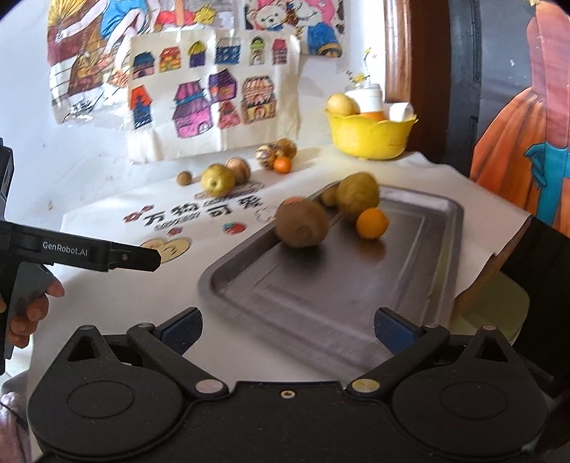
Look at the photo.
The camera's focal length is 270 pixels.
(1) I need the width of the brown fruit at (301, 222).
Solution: 5.3 centimeters.
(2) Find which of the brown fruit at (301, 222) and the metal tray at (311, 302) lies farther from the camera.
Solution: The brown fruit.
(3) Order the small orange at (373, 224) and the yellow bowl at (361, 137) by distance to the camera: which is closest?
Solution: The small orange.
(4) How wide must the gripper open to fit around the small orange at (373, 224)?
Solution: 3.5 centimeters.
